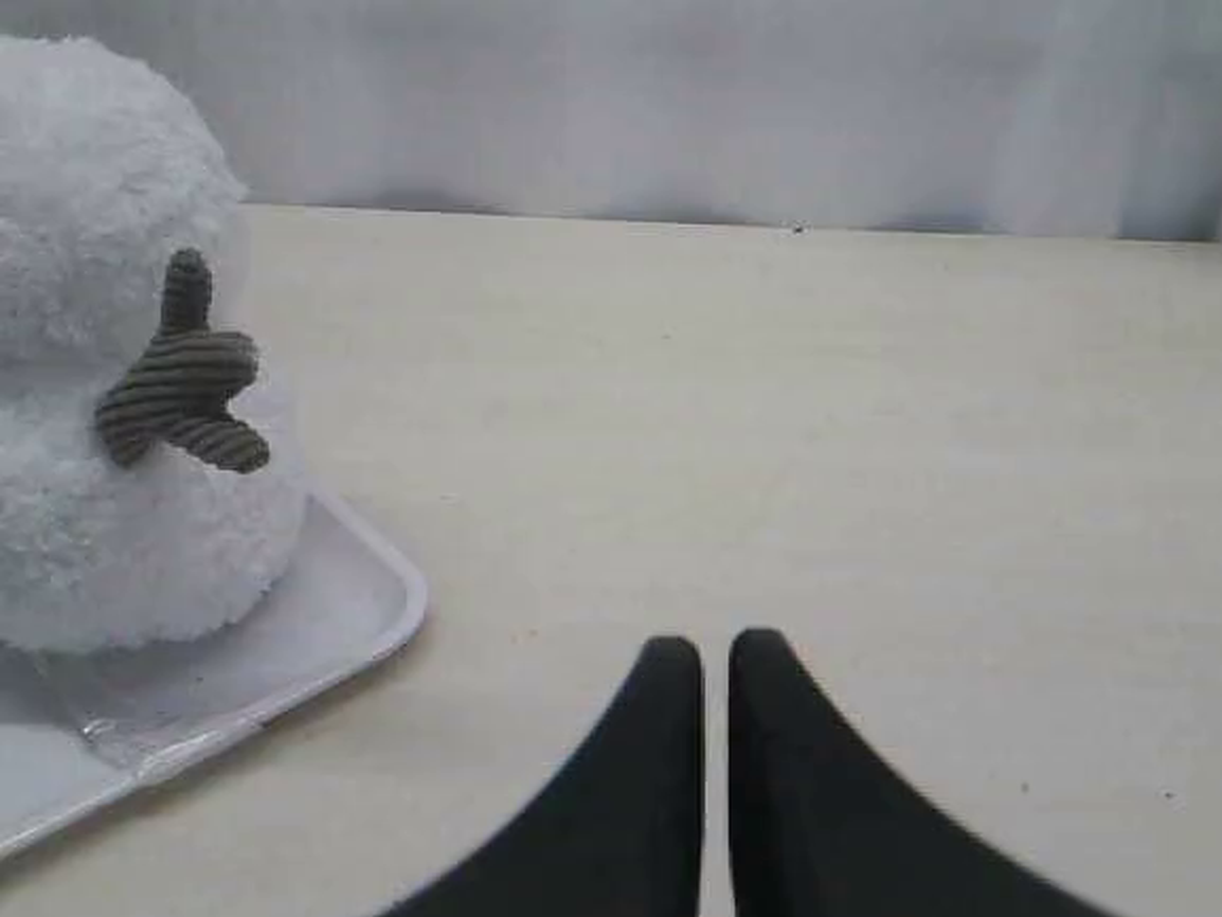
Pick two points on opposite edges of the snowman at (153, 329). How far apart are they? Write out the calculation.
Real size ≈ 16.4 cm
Endpoints: (153, 73), (153, 640)
Apparent size = 640 − 73 = 567 px
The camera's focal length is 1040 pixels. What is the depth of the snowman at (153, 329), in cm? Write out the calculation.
Distance from the camera = focal length × real size / apparent size = 1040 × 16.4 / 567 = 30.1 cm
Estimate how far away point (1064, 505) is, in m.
0.468
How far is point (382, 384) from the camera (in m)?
0.496
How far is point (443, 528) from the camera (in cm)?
41.4
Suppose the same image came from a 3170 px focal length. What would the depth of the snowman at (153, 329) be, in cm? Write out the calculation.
Distance from the camera = focal length × real size / apparent size = 3170 × 16.4 / 567 = 91.7 cm
